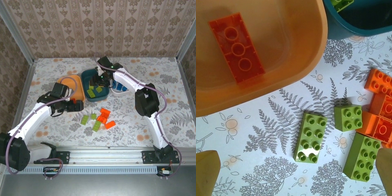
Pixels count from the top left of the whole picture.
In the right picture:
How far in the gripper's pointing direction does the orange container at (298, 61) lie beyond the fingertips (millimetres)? 98 millimetres
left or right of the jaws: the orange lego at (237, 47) left
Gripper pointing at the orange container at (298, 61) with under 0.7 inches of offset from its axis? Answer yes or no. no
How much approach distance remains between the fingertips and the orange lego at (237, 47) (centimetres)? 9.5 centimetres
